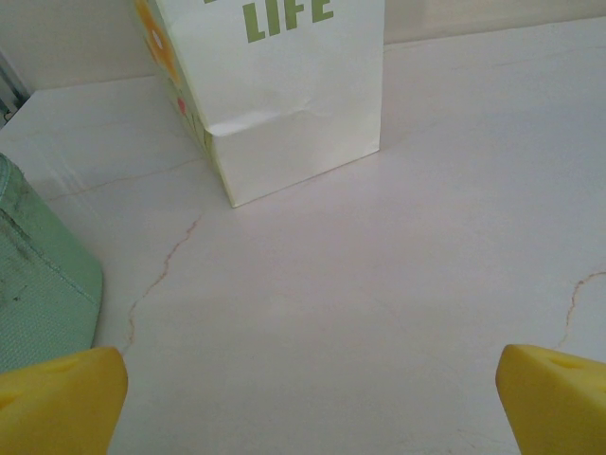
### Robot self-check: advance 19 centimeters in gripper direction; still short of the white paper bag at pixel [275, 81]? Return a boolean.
false

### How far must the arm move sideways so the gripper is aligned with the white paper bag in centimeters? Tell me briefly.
It comes to 1.7 centimeters left.

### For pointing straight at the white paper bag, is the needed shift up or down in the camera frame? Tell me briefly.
Direction: up.

